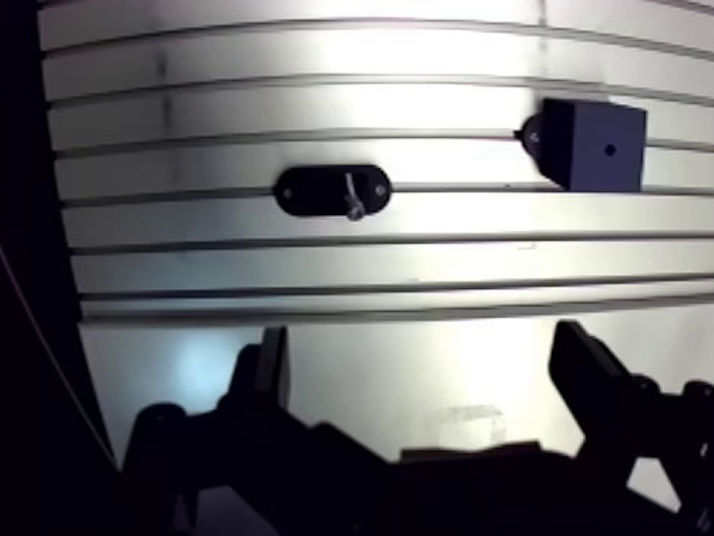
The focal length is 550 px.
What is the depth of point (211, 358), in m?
0.545
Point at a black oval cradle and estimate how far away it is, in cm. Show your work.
Position in the image: (301, 193)
Edges: (271, 192), (392, 192)
Size in the image = 392 - 271 = 121 px
Real size ≈ 10.8 cm
Depth = focal length × real size / size in the image = 550 × 10.8 / 121 = 49.1 cm
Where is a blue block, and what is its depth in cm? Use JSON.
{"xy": [593, 141], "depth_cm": 40.6}
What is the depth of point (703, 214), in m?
0.501
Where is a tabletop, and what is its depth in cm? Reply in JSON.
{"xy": [438, 271], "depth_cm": 52.5}
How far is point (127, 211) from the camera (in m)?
0.501
